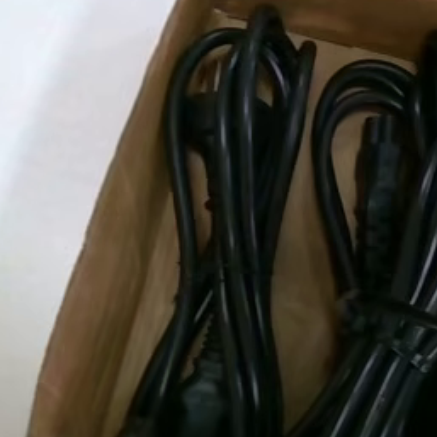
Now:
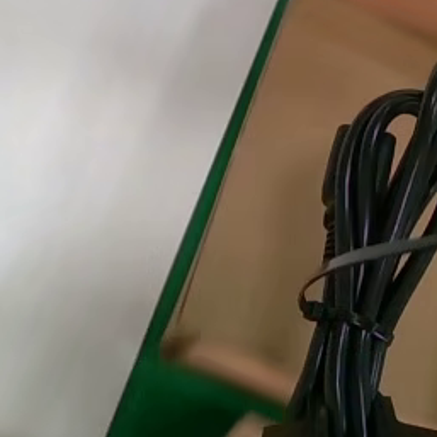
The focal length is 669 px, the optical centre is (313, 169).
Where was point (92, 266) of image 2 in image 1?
out of view
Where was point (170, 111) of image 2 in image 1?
out of view
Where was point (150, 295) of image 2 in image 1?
out of view
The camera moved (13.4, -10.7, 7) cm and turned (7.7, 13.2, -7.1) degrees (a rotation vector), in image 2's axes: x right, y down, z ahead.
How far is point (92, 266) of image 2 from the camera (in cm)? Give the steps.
Match in image 1: out of view, so can't triangulate
Depth ≈ 29.1 cm
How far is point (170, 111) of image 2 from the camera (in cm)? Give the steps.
Match in image 1: out of view, so can't triangulate
Depth ≈ 33.1 cm
